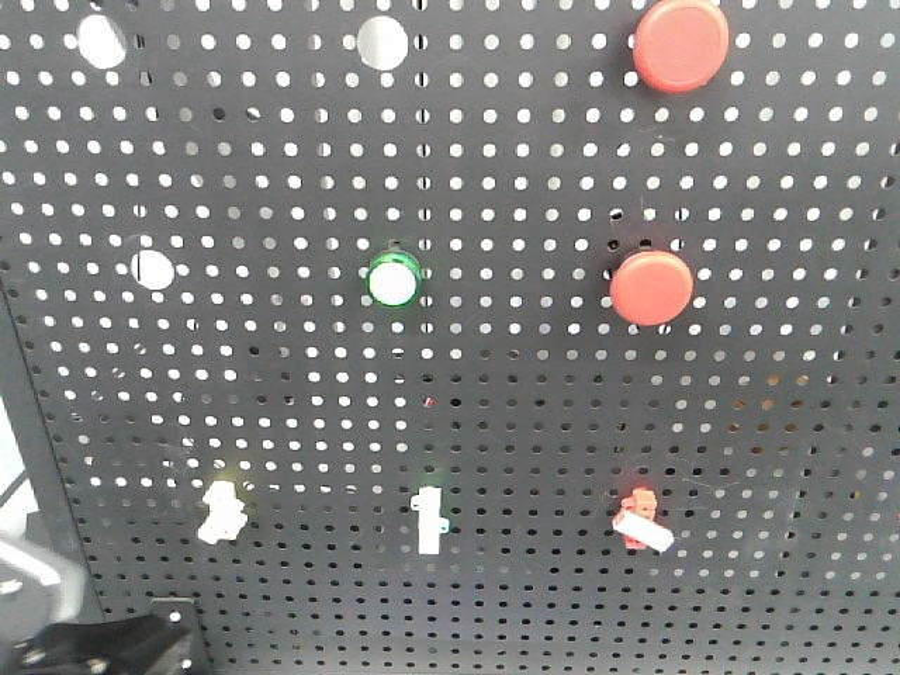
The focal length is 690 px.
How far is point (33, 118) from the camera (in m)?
0.33
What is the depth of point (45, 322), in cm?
38.0
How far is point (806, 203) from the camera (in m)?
0.34
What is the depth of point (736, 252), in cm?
35.0
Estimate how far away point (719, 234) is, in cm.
34.6
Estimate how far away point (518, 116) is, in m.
0.32
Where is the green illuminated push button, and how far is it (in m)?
(394, 279), 0.345 m
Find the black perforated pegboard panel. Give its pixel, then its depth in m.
(362, 336), 0.375 m
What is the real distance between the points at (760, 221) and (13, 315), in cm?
39.7
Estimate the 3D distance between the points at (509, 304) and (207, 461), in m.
0.21
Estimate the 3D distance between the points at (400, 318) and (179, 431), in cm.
15.5
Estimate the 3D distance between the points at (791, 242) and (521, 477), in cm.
19.5
